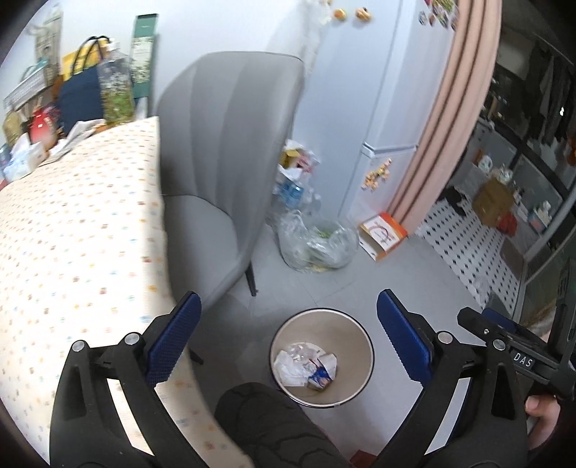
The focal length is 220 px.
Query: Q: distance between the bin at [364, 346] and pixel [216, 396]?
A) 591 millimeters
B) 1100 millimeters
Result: A) 591 millimeters
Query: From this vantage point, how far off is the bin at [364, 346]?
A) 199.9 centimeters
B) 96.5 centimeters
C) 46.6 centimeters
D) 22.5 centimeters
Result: C) 46.6 centimeters
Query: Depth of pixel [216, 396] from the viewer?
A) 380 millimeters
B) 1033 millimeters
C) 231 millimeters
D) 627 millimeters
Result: D) 627 millimeters
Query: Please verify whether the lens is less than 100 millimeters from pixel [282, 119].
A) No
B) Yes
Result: A) No
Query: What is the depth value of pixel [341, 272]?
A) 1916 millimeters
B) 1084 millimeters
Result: B) 1084 millimeters
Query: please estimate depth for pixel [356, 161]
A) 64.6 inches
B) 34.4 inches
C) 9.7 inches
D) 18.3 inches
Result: B) 34.4 inches
